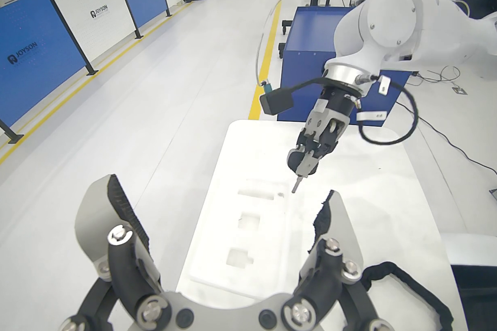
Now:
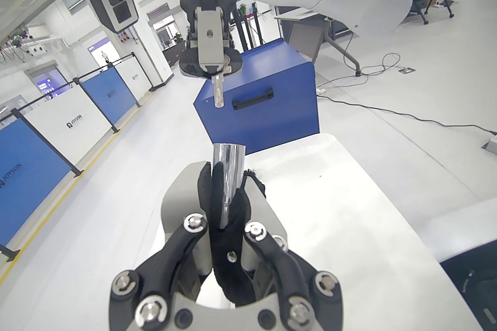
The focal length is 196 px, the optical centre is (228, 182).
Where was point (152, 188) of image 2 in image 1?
[174, 115]
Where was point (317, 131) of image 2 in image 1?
[380, 125]
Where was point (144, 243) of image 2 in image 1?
[160, 167]
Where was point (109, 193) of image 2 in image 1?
[126, 105]
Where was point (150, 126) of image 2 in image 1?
[180, 45]
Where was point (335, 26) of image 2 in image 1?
hidden
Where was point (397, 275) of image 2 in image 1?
[420, 262]
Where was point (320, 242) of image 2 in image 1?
[368, 222]
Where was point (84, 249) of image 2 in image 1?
[96, 154]
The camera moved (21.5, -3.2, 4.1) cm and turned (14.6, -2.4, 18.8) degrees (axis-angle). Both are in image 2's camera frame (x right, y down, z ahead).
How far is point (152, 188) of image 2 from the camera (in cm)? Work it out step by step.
In image 1: (174, 115)
Lens distortion: small
Without the rotation = (174, 115) rotated by (-14.6, 2.4, -18.8) degrees = (175, 185)
Disparity in x = 175 - 152 = 23 px
Pixels from centre = 175 - 228 = -53 px
Depth = (focal length * move right - pixels from centre * move ahead) / disparity = (196 * 21.5 - (-53) * 4.1) / 23 = (4214 - (-217.3)) / 23 = 4431.3 / 23 = 192.7 cm
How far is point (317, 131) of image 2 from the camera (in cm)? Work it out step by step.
In image 1: (380, 125)
Lens distortion: too large to triangulate
Estimated depth: about 71.6 cm
